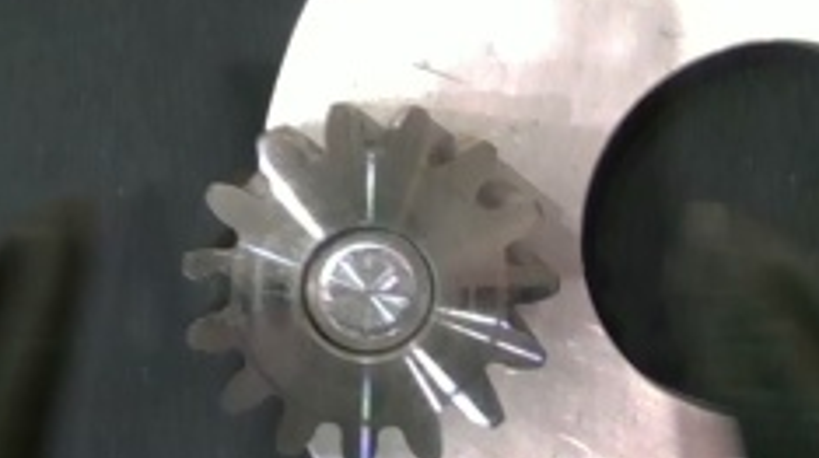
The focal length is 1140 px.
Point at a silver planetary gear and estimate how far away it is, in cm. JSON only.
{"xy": [379, 267], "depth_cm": 12.2}
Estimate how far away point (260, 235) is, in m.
0.123
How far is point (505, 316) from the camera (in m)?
0.122
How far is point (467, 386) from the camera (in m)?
0.123
